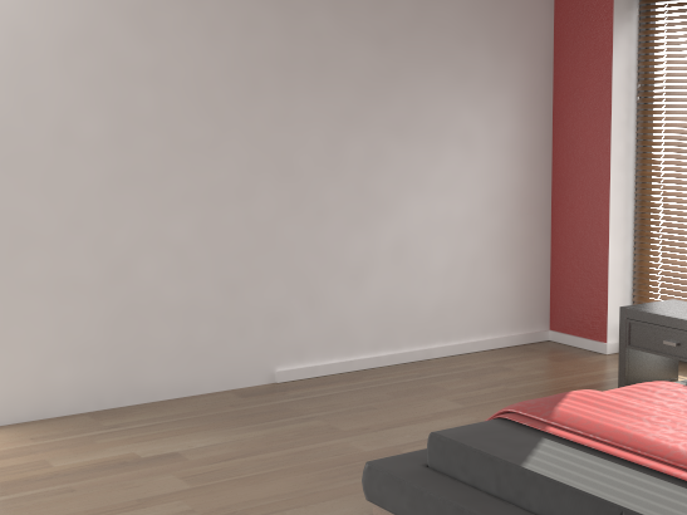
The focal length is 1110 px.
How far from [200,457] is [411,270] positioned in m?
2.01

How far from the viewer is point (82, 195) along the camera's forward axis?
5.21 metres

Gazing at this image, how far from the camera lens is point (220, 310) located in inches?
222

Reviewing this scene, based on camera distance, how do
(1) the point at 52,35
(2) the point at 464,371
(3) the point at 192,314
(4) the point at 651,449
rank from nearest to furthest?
(4) the point at 651,449 < (1) the point at 52,35 < (3) the point at 192,314 < (2) the point at 464,371

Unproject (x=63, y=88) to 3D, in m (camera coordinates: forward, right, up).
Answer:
(5.11, -1.25, 0.76)

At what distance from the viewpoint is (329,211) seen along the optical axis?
233 inches

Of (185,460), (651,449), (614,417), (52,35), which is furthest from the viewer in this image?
(52,35)

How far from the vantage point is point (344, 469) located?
14.5 ft

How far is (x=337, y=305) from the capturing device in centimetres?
599

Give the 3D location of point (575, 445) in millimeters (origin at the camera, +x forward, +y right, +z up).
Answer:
(3631, 764, -618)

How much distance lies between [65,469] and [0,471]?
24cm

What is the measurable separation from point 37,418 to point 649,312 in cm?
293

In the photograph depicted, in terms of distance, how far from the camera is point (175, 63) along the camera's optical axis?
211 inches

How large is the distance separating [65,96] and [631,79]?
3134 mm

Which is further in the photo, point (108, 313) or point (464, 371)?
point (464, 371)

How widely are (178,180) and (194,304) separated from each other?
0.62 metres

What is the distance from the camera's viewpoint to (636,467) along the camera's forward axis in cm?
339

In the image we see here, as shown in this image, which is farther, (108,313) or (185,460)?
(108,313)

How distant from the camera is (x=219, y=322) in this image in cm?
564

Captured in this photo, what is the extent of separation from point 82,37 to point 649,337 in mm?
3033

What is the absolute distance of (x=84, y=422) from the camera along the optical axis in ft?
16.9

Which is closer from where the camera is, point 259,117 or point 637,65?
point 259,117

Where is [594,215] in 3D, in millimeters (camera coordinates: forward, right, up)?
(6408, 1466, 245)
